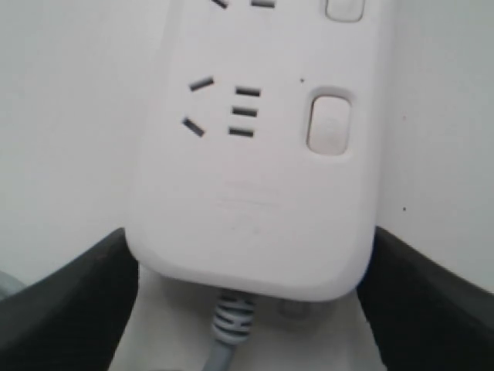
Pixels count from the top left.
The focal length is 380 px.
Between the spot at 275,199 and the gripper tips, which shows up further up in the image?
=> the spot at 275,199
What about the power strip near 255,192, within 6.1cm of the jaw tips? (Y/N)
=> Y
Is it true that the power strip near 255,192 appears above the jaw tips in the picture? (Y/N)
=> Y
